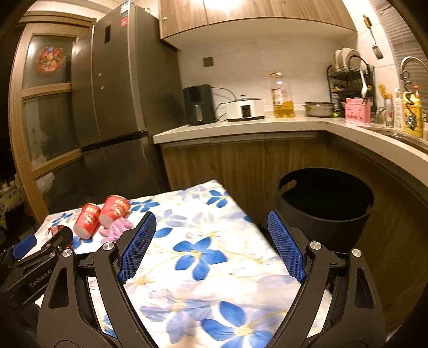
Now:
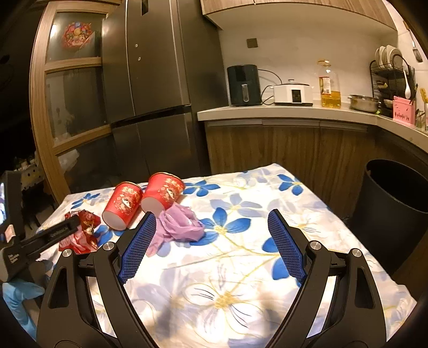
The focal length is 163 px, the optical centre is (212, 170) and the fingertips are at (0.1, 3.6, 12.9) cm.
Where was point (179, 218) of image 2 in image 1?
[121, 229]
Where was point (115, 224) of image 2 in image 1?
[83, 234]
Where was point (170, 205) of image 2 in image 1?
[115, 220]
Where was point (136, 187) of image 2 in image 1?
[95, 207]
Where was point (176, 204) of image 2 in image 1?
[121, 219]
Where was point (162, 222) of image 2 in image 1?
[111, 231]
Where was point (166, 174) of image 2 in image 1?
[116, 196]
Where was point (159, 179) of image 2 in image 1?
[111, 200]
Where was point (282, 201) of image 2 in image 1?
[205, 214]
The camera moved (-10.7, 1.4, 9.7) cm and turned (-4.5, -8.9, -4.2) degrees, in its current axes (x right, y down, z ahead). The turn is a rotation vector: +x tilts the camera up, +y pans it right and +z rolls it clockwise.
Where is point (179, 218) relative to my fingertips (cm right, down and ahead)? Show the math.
Match in image 1: (121, 229)
Lens distortion: too large to triangulate
Depth by eye ≈ 23.0 cm
Right of the camera ≈ -4.8 cm
Down from the camera ≈ 7.1 cm
From the fingertips = (right, down, depth) − fingertips = (-4.8, 7.1, 23.0) − (0.1, 3.6, 12.9) = (-4.9, 3.5, 10.1) cm
Between the fingers? no
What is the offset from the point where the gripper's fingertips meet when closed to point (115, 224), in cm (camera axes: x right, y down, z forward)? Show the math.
Match in image 1: (83, 234)
Lens distortion: too large to triangulate
Depth by eye ≈ 24.7 cm
Right of the camera ≈ -17.6 cm
Down from the camera ≈ 9.8 cm
From the fingertips = (right, down, depth) − fingertips = (-17.6, 9.8, 24.7) − (0.1, 3.6, 12.9) = (-17.7, 6.2, 11.8) cm
Between the fingers? no
